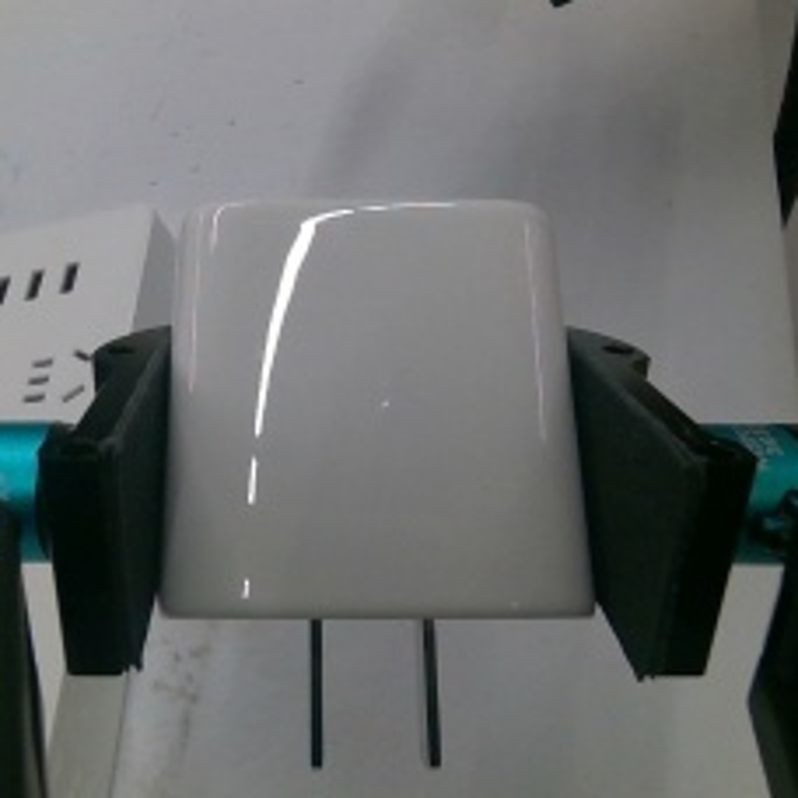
Is `depth(the white power strip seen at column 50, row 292) - depth(the white charger block seen at column 372, row 484)` negative or positive?
Positive

Counting pixel columns from the left edge, does the white power strip come after the middle column?
No

If you scanned the image starting at its right edge, which would you reach last, the white charger block seen at column 372, row 484 or the white power strip?
The white power strip

Rejecting the object shown lower in the frame, which of the white power strip or the white charger block seen at column 372, row 484 would be chosen?
The white power strip

If this photo were converted to a disparity image with closer points shown lighter, which would be darker, the white charger block seen at column 372, row 484 or the white power strip?
The white power strip

In top-left-origin pixel coordinates, would checking whether the y of the white charger block seen at column 372, row 484 is below the y of the white power strip numerically return true?
No

